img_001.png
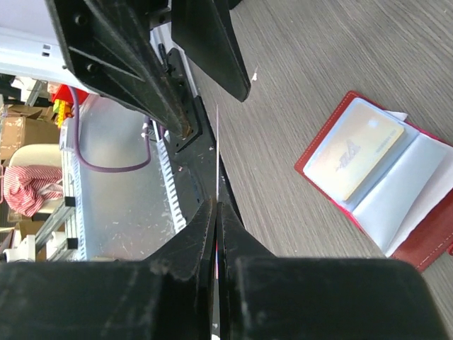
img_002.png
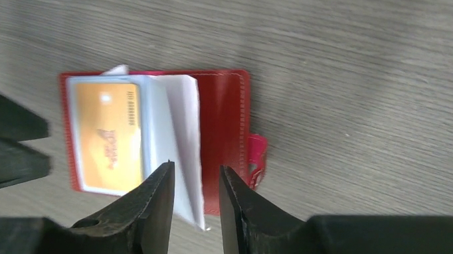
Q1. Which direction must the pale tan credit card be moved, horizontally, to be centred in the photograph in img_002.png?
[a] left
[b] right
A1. [b] right

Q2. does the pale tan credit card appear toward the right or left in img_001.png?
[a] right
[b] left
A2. [a] right

